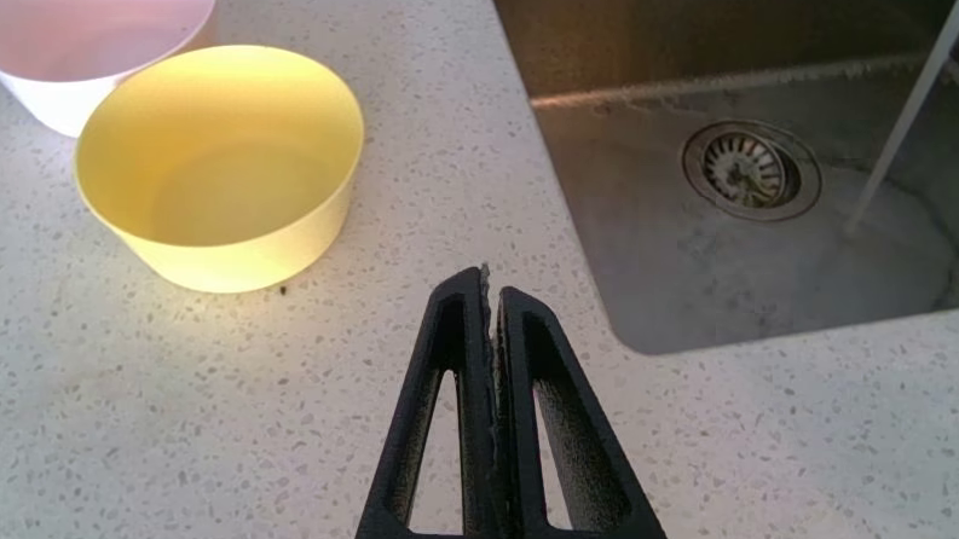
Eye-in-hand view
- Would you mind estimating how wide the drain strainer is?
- Roughly 11 cm.
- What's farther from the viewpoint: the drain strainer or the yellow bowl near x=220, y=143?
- The drain strainer.
